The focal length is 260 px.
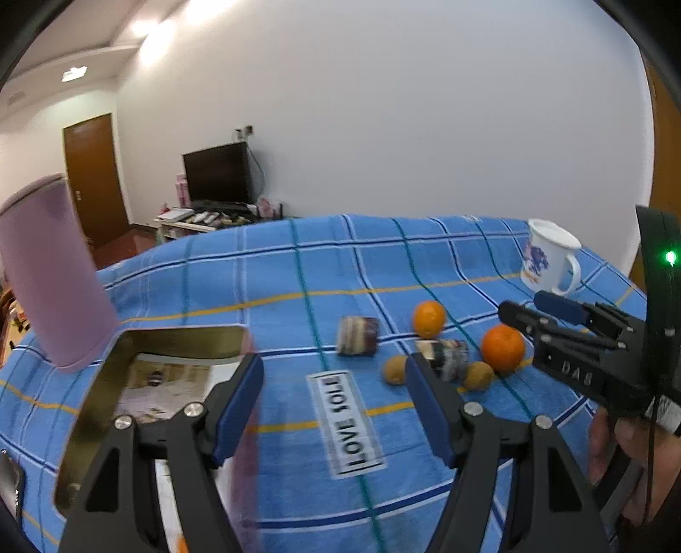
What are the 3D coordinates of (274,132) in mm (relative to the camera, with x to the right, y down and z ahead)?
(-372, -1006, 1397)

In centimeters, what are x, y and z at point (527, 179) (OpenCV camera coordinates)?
(92.2, -53.1, 89.2)

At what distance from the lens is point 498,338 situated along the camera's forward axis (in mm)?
204

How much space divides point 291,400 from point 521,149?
1341 millimetres

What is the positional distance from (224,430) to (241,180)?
1763mm

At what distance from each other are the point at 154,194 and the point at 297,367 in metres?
3.255

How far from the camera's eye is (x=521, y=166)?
88.2cm

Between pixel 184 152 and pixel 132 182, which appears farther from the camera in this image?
pixel 132 182

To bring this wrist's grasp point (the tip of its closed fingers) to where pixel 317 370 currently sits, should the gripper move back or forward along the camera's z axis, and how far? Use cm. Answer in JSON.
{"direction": "forward", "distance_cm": 9.2}

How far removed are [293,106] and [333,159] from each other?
443 mm

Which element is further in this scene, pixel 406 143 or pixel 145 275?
pixel 406 143

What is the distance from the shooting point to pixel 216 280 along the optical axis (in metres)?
0.305

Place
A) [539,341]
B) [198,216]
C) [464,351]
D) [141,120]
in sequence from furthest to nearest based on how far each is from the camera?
[141,120] → [198,216] → [464,351] → [539,341]

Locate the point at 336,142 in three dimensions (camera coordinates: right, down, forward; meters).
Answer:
(0.018, -0.825, 1.273)

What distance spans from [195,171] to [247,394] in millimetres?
2155

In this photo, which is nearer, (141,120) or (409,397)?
(409,397)

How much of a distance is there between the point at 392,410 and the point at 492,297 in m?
0.223

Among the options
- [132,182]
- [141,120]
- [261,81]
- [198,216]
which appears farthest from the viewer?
[132,182]

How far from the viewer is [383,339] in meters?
0.255

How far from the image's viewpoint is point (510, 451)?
5.9 cm

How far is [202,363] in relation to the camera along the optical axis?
0.221 m

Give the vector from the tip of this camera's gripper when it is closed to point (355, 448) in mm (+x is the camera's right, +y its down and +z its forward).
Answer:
(16, 76, 29)

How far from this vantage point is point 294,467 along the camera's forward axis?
149 mm

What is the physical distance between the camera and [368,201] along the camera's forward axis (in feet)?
4.509

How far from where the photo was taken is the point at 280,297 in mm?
298

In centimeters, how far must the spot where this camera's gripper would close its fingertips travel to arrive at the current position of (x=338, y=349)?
10.6

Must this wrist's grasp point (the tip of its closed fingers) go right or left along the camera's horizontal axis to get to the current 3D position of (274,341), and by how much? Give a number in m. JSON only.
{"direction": "left", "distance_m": 0.059}
